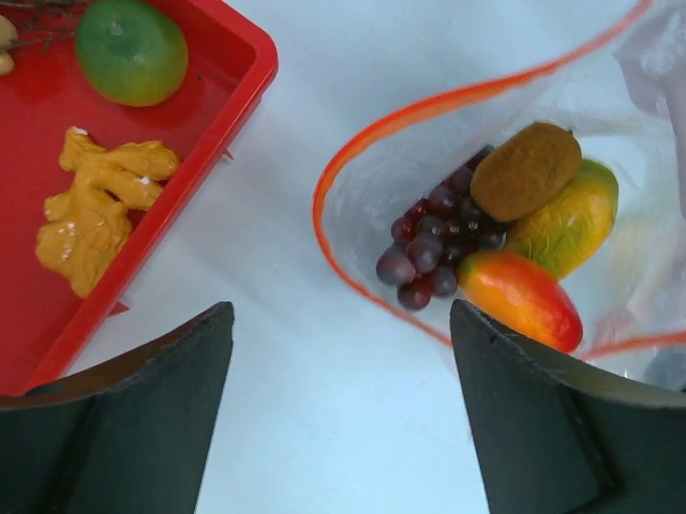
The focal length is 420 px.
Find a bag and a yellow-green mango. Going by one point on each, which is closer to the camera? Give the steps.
Bag: pixel (359, 220), depth ≈ 35.9 cm
Yellow-green mango: pixel (568, 225), depth ≈ 26.3 cm
Comparison: 26.3 < 35.9
Answer: yellow-green mango
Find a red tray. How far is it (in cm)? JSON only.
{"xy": [230, 106], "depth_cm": 27.0}
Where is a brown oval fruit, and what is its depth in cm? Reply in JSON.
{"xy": [525, 169], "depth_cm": 25.6}
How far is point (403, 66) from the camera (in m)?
0.364
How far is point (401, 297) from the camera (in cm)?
29.4
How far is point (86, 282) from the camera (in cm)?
30.6
